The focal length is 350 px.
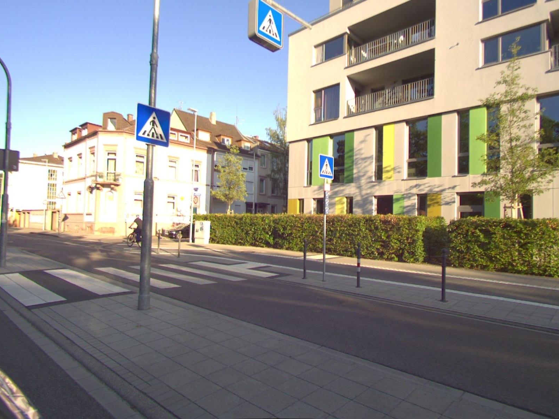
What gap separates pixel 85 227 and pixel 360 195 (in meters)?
27.4

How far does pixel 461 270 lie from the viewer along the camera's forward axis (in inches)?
457

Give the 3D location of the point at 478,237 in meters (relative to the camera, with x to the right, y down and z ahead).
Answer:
(6.61, 0.92, 11.58)

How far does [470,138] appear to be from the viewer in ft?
51.6

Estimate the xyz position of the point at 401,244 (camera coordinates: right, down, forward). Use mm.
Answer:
(4724, 1330, 13547)

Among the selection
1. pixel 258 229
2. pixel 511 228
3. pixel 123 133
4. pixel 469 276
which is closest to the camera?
pixel 469 276

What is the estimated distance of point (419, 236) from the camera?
13.0m

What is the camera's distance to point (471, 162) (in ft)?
51.3

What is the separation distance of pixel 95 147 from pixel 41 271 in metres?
27.2

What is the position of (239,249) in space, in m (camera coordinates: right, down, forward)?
(-2.11, 2.05, 18.20)

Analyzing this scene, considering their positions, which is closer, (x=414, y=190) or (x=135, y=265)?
(x=135, y=265)

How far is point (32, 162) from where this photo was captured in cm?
5776

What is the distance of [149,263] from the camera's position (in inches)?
484

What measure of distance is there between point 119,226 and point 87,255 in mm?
19120

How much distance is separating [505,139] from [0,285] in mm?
17684

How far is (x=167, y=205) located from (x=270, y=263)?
2651 cm

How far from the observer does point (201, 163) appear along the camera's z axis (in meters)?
38.6

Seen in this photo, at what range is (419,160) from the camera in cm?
1746

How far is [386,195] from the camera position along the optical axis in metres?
18.5

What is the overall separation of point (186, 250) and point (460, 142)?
46.2 ft

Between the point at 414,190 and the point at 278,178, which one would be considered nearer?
the point at 414,190

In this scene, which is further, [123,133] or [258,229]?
[123,133]

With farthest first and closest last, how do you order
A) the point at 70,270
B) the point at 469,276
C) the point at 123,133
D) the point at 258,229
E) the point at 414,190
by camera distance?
the point at 123,133, the point at 258,229, the point at 414,190, the point at 469,276, the point at 70,270
